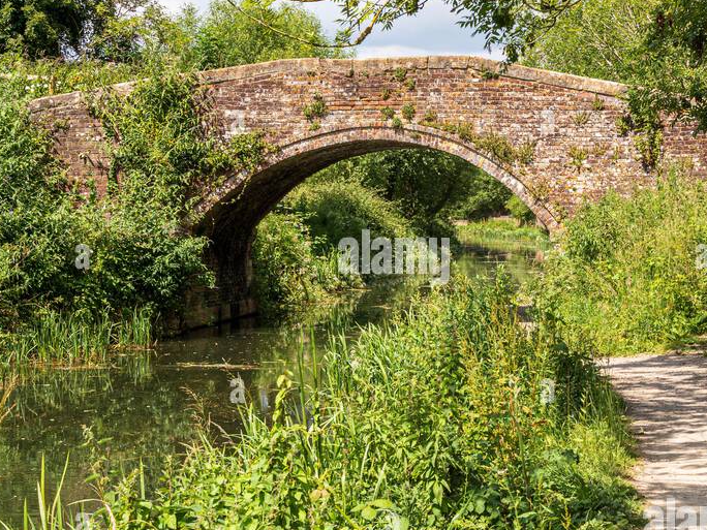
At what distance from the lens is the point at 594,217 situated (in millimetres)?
15269

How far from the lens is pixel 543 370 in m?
6.63

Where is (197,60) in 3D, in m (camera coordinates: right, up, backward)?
(-2.75, 3.62, -18.47)

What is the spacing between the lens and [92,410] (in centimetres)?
1160

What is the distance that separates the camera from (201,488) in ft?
12.2

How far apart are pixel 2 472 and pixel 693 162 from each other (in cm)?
1092

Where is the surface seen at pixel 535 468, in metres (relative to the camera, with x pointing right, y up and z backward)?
(0.99, -1.10, -5.47)

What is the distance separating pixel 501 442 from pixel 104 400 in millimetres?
7740

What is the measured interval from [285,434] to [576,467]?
234cm

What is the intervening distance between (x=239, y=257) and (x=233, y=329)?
1.94 metres

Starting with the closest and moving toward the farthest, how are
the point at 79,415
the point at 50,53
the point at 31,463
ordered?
the point at 31,463, the point at 79,415, the point at 50,53

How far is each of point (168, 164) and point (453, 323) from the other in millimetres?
10832

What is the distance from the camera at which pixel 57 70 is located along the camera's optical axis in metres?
19.5

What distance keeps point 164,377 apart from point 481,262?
17711mm

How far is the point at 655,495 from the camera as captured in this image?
5.81 metres

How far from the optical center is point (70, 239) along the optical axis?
15139mm

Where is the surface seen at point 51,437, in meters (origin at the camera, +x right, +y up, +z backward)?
(-2.99, -1.72, -10.22)

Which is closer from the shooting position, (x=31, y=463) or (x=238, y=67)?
(x=31, y=463)

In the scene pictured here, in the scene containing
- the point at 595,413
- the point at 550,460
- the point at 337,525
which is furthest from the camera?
the point at 595,413

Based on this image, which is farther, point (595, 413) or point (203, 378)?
point (203, 378)

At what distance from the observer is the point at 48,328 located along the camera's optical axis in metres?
14.3

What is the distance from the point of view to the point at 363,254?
2700 cm

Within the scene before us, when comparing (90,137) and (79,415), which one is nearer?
(79,415)
